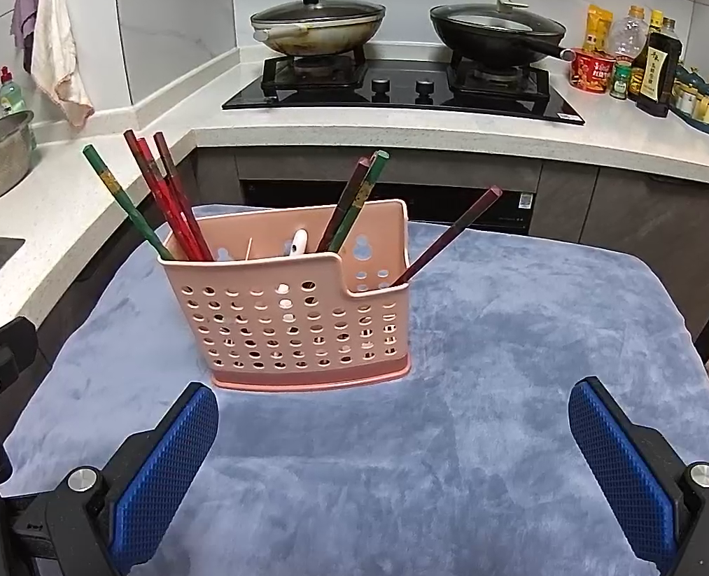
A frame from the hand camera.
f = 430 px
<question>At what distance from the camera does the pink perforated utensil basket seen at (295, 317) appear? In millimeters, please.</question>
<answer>325 millimeters</answer>
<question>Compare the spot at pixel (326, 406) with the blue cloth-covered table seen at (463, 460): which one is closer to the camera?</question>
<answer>The blue cloth-covered table seen at (463, 460)</answer>
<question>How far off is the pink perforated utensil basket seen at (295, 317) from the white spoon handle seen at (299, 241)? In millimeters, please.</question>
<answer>62 millimeters</answer>
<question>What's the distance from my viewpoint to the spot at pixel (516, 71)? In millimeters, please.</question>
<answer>883 millimeters</answer>
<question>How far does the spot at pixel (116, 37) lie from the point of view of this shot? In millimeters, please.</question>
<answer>658 millimeters</answer>
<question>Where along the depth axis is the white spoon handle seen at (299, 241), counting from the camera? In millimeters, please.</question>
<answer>345 millimeters</answer>
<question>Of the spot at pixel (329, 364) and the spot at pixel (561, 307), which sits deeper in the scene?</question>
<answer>The spot at pixel (561, 307)</answer>
